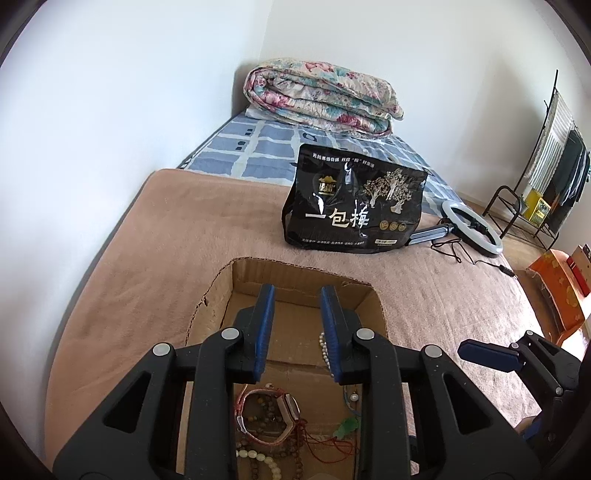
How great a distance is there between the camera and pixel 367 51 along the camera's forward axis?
1048 millimetres

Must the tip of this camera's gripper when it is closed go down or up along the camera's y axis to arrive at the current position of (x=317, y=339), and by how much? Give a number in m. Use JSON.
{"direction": "down", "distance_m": 0.086}

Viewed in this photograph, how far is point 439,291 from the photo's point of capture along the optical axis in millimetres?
337

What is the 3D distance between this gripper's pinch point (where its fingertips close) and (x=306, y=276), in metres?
0.11

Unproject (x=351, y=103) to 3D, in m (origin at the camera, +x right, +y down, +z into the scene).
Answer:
(0.247, -0.578, 0.880)

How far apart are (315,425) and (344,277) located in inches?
6.40

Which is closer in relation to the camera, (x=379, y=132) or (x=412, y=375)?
(x=412, y=375)

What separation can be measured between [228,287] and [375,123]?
1.03 m

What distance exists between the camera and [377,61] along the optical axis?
1087 mm

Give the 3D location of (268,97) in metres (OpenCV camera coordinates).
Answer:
(-0.117, -0.573, 0.840)

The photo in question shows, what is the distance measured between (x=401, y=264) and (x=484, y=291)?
0.767 feet

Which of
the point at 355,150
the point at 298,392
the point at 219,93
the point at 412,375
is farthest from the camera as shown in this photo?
the point at 355,150

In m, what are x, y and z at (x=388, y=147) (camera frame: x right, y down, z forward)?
(0.483, -0.444, 1.061)

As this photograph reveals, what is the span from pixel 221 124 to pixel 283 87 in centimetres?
30.4

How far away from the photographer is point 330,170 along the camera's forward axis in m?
0.31

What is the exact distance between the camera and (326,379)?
201mm

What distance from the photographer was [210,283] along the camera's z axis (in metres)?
0.27

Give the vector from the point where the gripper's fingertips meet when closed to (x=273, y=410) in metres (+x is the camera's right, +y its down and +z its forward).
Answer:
(-0.021, 0.127, 0.029)

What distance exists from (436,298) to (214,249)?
36.6 centimetres

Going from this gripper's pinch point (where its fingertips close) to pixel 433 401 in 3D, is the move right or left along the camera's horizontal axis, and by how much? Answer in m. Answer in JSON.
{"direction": "right", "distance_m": 0.040}

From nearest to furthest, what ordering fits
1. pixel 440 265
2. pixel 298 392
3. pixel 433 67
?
pixel 298 392, pixel 440 265, pixel 433 67

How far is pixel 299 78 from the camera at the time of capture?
0.80 metres

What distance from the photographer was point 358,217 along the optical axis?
34.4cm

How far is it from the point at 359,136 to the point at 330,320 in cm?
107.2

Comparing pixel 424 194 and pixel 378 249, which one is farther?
pixel 424 194

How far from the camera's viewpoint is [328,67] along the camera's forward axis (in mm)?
788
